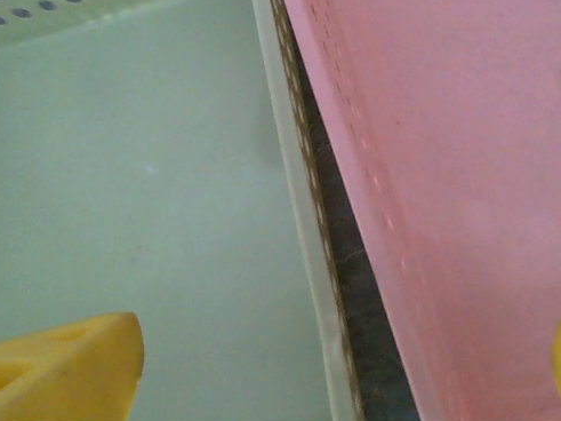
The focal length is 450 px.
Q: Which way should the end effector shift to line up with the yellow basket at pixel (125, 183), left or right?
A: left
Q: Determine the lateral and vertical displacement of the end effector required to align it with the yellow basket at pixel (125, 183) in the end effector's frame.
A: left: 0.112 m, down: 0.034 m
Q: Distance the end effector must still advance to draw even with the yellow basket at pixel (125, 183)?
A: around 0.130 m
